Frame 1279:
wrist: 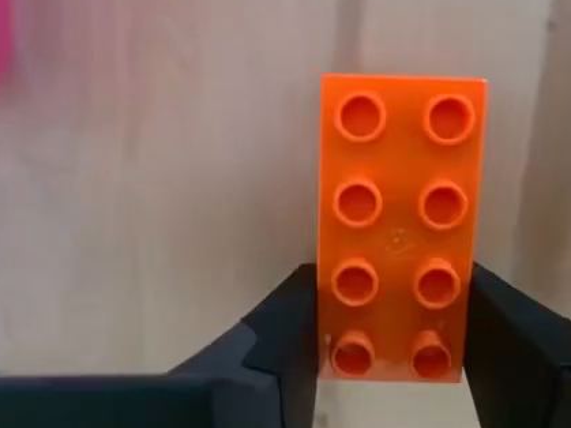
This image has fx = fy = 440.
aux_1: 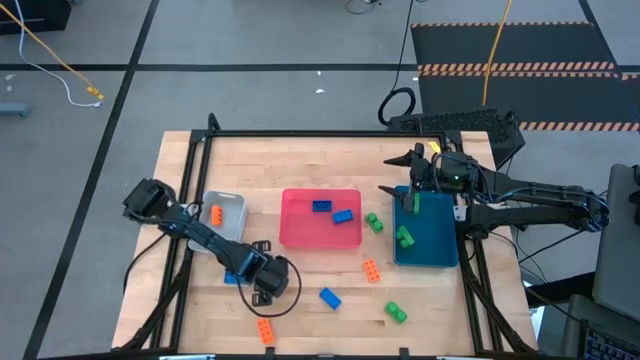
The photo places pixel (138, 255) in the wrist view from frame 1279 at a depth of 124 mm.
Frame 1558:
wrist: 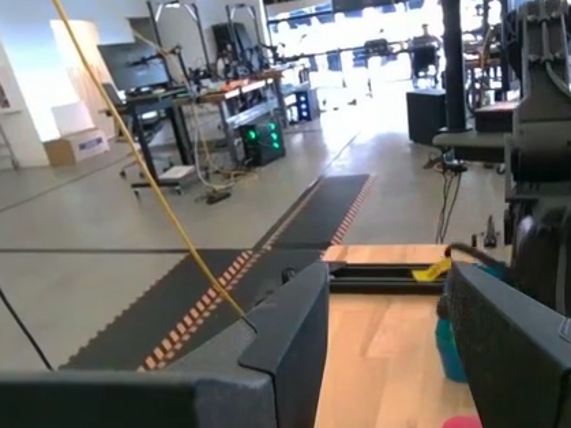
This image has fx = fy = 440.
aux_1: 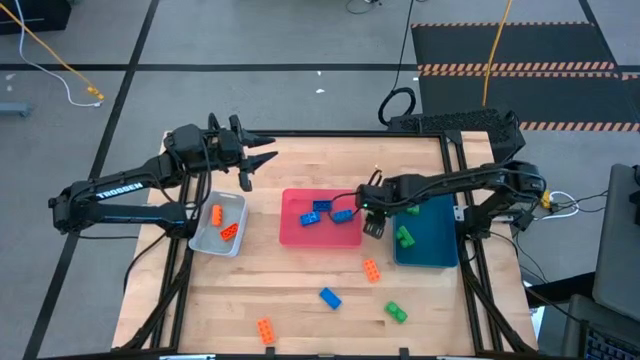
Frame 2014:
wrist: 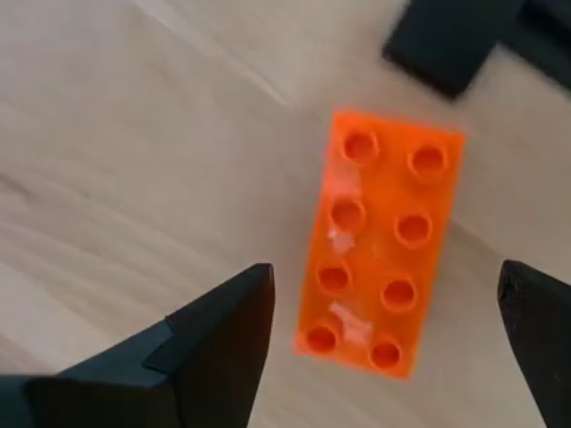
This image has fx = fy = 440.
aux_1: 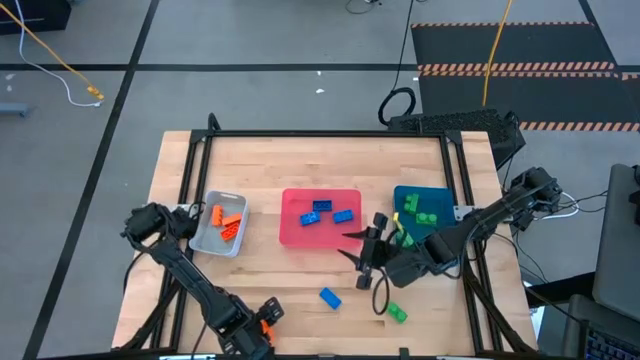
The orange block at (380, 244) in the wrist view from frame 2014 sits 111 mm from the camera.
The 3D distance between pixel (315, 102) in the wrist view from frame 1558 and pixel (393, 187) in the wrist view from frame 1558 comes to 2522 mm.
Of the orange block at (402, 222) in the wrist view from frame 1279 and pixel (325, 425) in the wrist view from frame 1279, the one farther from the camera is pixel (325, 425) in the wrist view from frame 1279.
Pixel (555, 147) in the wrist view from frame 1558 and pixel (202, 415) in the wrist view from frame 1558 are 389 mm apart.
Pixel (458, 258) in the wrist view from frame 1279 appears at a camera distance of 87 mm.
